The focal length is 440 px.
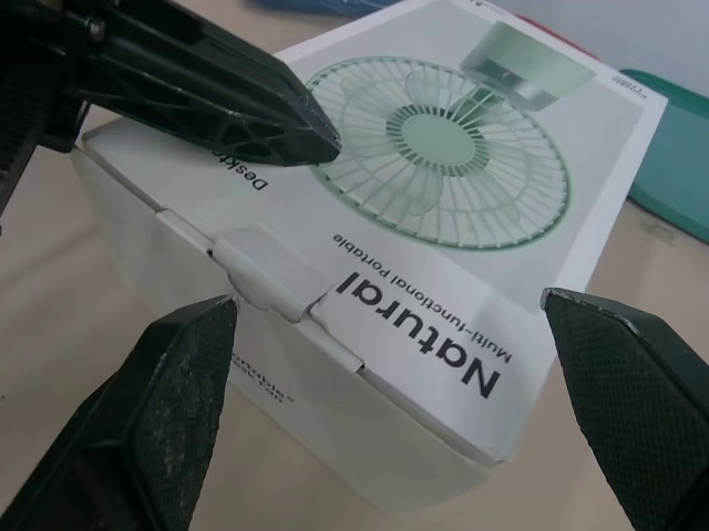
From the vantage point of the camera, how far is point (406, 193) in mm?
148

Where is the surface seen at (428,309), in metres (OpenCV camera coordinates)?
(0.020, 0.011, 0.122)

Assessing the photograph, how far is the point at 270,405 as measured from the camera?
6.60 inches

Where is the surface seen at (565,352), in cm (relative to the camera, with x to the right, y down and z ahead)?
(4.7, 1.8, 9.6)

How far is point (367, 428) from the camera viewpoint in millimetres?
126

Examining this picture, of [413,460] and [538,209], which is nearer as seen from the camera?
[413,460]

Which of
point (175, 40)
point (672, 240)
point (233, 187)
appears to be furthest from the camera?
point (672, 240)

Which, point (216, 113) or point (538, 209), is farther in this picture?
point (538, 209)

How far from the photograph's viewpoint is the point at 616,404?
2.95 inches

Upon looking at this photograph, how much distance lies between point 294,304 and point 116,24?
3.26 inches

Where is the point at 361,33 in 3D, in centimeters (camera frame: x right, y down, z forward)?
(0.3, -11.4, 20.4)

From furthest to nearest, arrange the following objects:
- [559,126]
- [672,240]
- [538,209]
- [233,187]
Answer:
1. [672,240]
2. [559,126]
3. [538,209]
4. [233,187]

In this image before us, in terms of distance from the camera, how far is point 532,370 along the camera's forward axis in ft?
0.38

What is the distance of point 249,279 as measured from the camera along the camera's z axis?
4.59 inches

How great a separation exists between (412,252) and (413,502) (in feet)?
0.27

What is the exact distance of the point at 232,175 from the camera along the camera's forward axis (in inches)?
5.39

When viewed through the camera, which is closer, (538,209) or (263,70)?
(263,70)

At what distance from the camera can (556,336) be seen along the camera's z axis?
0.10 metres

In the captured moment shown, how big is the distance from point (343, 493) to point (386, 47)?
0.643 feet

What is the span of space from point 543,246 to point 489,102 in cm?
8.1

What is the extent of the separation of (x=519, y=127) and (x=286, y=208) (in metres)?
0.11

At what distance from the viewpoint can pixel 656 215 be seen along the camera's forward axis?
1.073 feet

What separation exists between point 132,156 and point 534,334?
0.433 feet
